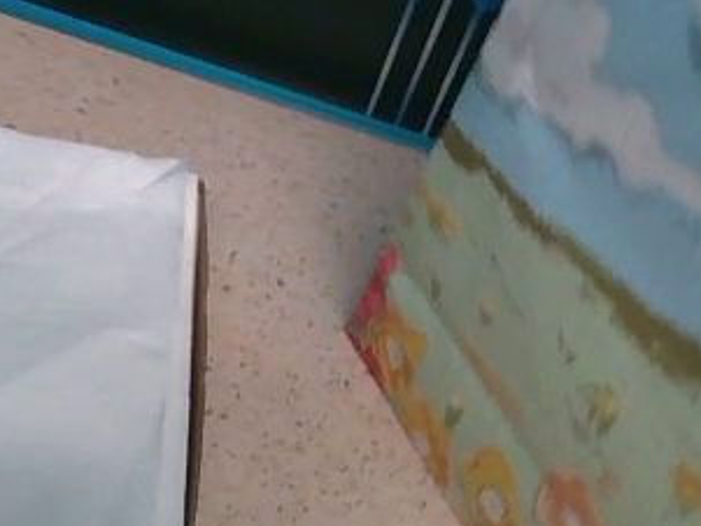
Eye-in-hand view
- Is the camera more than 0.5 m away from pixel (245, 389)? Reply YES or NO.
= NO.
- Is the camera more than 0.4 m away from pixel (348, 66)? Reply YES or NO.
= YES.
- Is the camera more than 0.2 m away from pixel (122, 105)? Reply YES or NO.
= YES.
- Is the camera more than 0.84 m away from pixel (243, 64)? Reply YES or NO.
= NO.
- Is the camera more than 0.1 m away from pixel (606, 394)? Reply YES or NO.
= YES.
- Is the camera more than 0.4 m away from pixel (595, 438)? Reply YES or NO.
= NO.
